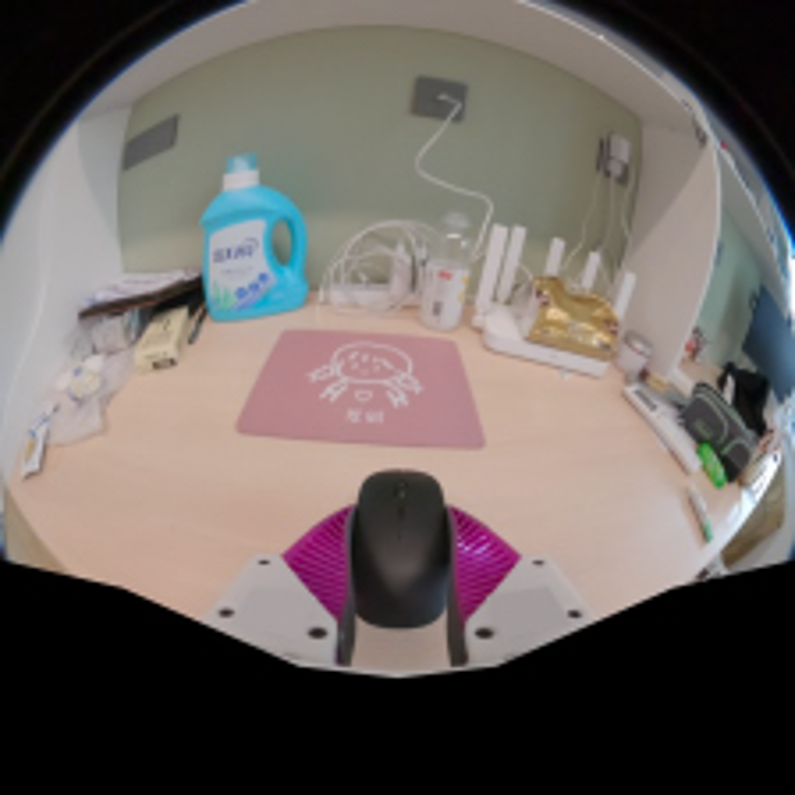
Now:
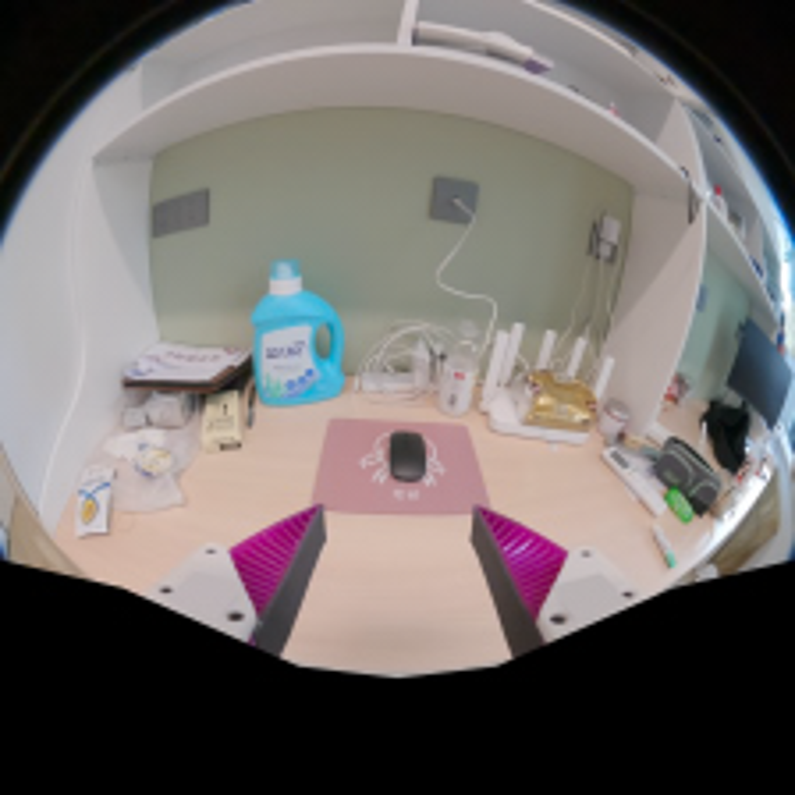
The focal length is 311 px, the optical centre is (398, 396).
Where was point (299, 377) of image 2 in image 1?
[251, 284]
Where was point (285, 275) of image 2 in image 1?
[240, 168]
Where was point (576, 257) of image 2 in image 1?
[584, 170]
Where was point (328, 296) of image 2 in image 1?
[293, 198]
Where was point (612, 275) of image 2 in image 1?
[624, 196]
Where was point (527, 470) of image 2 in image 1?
[532, 397]
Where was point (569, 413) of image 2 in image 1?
[585, 333]
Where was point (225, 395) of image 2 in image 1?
[172, 312]
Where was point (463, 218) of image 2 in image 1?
[450, 114]
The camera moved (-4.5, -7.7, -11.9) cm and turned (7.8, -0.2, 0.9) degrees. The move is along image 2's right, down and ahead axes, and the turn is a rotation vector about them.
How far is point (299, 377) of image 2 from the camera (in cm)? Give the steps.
In image 1: (251, 284)
Lens distortion: too large to triangulate
Estimated depth ≈ 56.6 cm
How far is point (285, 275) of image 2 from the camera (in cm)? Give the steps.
In image 1: (240, 168)
Lens distortion: too large to triangulate
Estimated depth ≈ 47.2 cm
